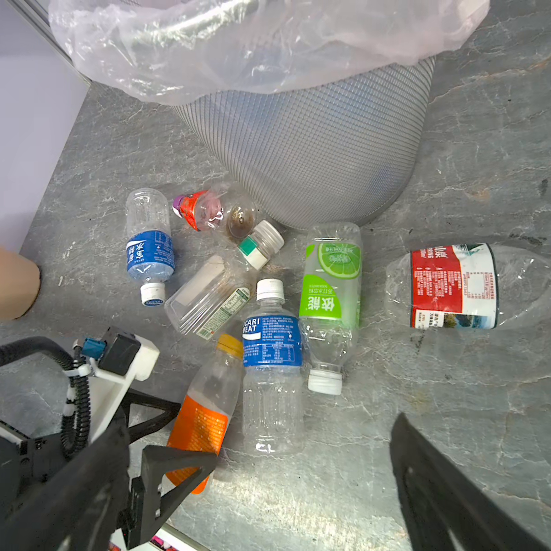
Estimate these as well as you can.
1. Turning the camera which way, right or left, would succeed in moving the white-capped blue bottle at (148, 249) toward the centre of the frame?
Left.
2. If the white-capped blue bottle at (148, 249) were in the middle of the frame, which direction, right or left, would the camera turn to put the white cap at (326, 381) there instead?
Right.
